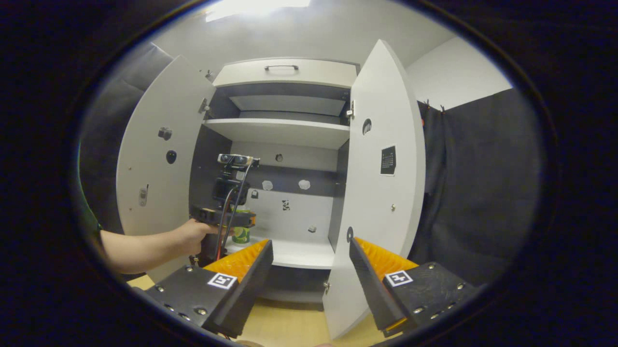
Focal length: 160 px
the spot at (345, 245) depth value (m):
0.311
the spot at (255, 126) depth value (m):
0.431
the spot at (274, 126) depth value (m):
0.422
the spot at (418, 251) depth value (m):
0.784
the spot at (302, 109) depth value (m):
0.601
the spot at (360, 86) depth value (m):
0.301
